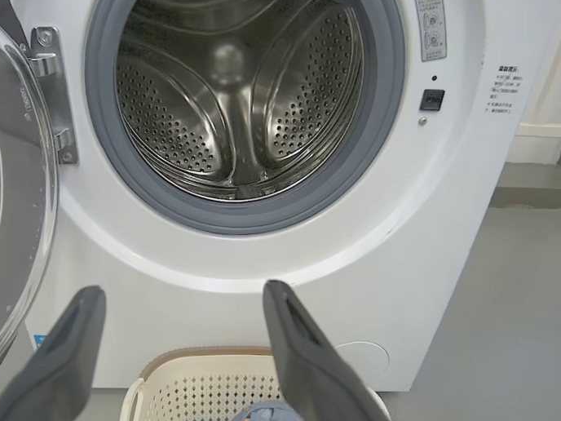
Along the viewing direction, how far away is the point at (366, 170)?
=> Looks like 48.8 cm.
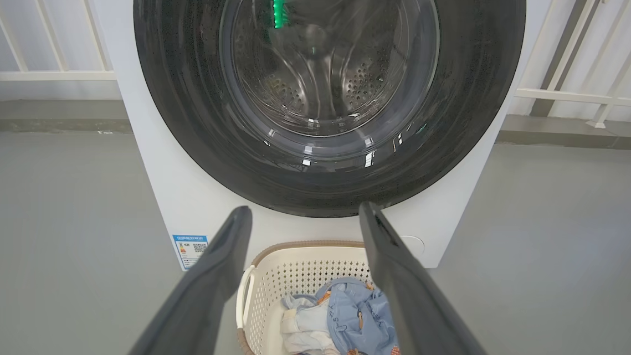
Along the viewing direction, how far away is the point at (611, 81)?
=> Looks like 120.0 cm.
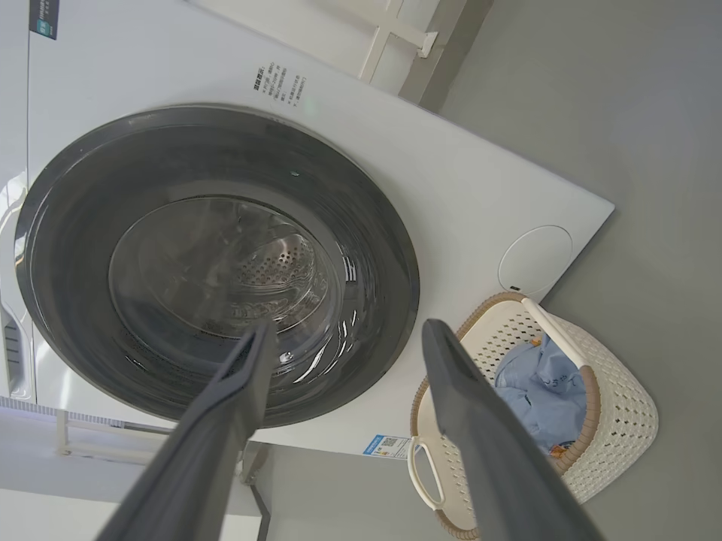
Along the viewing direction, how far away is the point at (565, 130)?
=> Looks like 64.1 cm.
